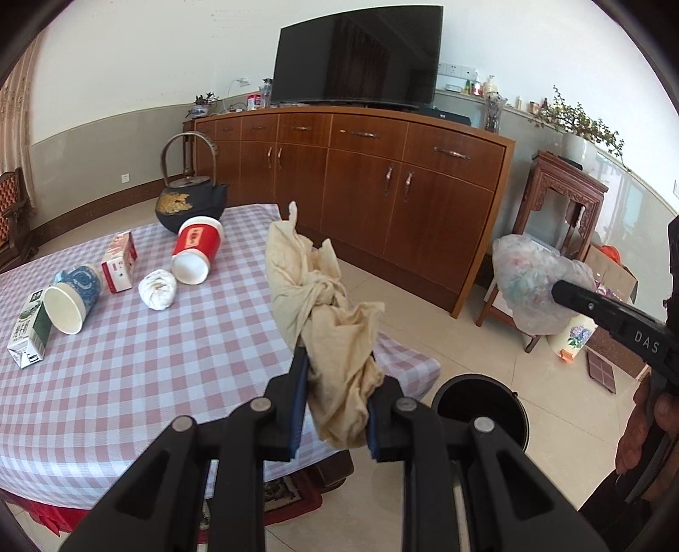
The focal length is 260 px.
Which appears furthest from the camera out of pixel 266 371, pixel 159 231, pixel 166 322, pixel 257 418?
pixel 159 231

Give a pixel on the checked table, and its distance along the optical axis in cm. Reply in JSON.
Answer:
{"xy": [140, 361], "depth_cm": 19.8}

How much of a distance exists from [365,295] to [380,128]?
0.720 meters

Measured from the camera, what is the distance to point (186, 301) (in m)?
0.279

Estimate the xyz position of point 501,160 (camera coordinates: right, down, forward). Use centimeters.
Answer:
(58.9, -44.7, 67.6)

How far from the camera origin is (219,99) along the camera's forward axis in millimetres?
1881

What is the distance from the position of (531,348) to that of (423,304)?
1.814 feet

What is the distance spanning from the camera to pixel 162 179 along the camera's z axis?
2108 millimetres

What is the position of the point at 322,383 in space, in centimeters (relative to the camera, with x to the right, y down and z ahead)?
(-0.3, 3.5, 9.3)

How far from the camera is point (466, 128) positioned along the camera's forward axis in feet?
2.309

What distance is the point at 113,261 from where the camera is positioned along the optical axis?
25.0 cm

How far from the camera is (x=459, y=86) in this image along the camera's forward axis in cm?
89.9

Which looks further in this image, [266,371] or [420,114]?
[420,114]

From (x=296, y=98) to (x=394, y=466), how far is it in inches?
76.03

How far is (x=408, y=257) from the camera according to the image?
42.72 inches

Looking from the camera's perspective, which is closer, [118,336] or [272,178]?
[118,336]

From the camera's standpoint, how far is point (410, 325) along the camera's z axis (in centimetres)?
98.2

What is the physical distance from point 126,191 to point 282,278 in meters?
2.816

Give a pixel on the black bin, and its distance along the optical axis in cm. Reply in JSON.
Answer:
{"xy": [482, 408], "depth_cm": 50.6}
